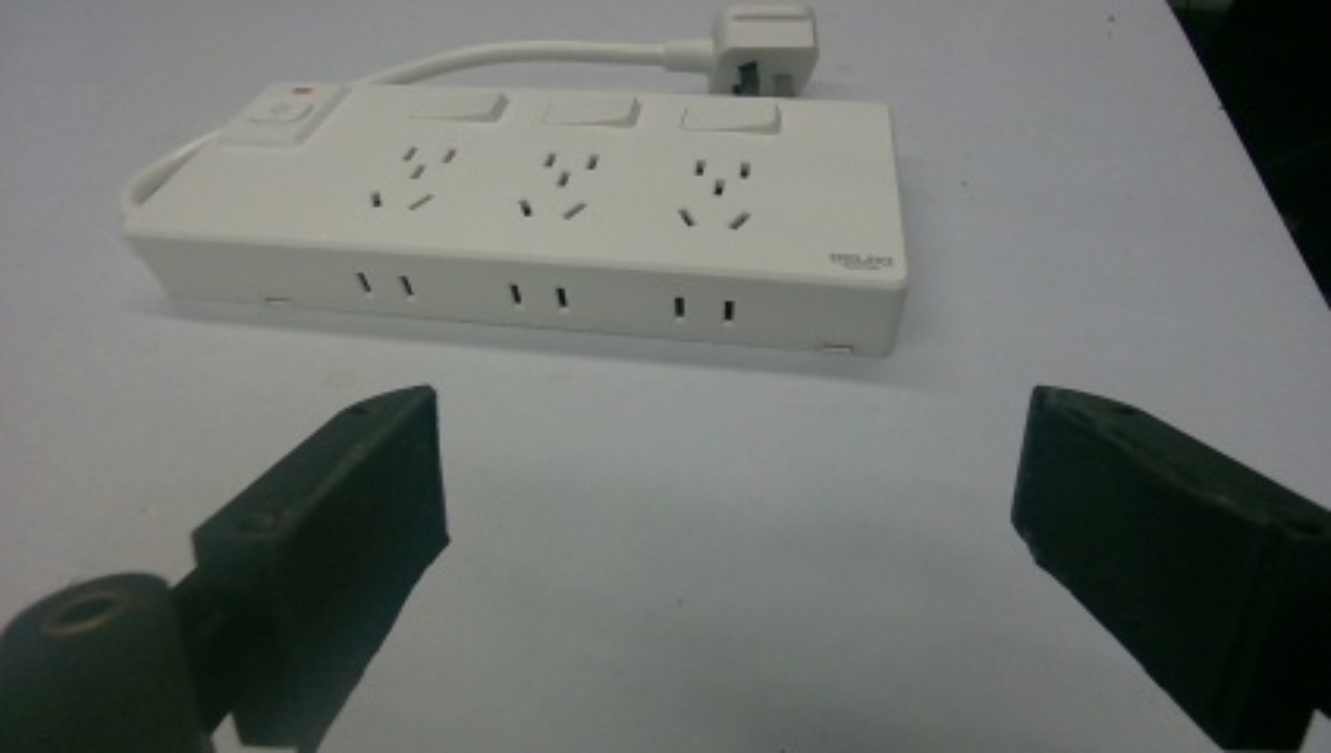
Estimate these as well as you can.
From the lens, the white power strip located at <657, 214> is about seven inches away.
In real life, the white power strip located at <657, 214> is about eight inches long.
